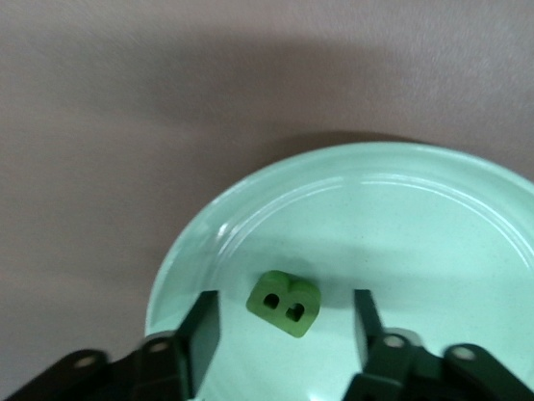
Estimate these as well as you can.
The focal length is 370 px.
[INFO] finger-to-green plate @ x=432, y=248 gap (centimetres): 6.9
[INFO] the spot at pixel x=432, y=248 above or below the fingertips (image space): above
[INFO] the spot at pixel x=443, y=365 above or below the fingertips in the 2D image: below
